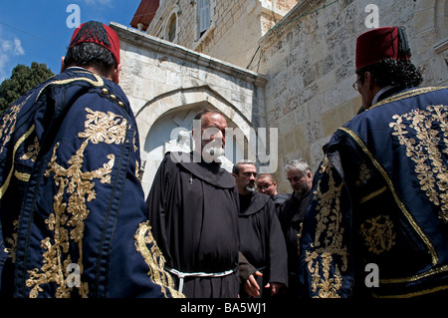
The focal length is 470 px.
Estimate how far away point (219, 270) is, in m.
2.24
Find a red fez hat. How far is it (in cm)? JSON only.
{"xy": [381, 46], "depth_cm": 187.7}
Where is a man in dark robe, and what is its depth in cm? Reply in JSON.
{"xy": [198, 213], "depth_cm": 228.8}
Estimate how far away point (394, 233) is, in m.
1.60
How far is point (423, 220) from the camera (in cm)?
157.3
